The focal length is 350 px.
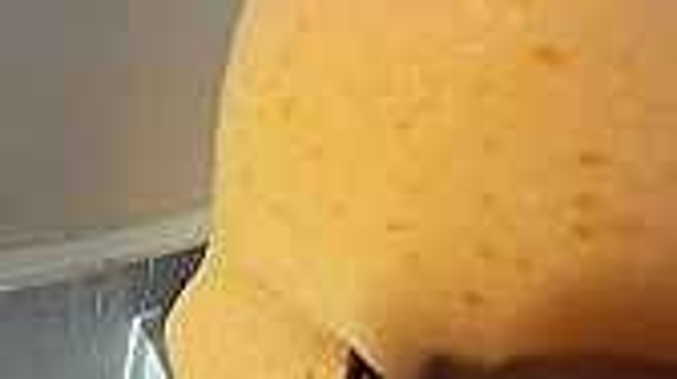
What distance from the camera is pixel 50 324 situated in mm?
541

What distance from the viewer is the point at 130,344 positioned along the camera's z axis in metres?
0.698

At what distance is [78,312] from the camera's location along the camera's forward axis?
0.563 meters

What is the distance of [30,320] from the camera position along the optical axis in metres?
0.513

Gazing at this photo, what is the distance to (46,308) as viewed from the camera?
51.9cm

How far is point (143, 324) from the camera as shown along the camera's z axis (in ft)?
2.200

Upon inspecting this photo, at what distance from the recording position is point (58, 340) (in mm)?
571

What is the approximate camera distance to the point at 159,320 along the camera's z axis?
0.685 metres
